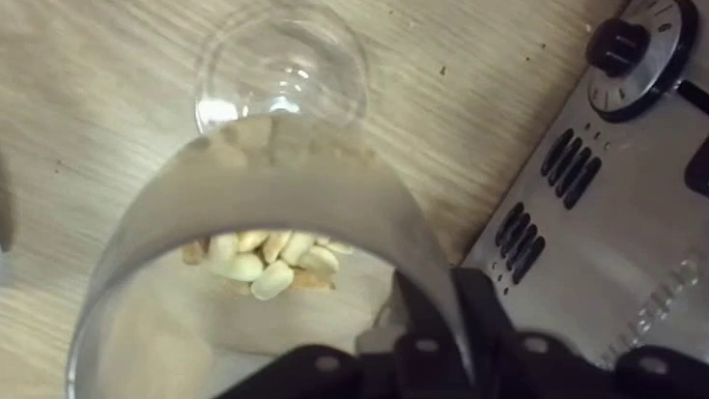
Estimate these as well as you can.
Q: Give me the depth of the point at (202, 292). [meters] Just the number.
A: 0.188
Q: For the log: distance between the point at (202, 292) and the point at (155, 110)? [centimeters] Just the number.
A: 17.0
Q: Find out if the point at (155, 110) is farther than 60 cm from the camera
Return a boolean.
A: False
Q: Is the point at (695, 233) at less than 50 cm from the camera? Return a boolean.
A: True
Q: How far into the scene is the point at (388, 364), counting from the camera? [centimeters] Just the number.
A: 12.9
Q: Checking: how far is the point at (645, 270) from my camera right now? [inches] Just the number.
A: 9.3
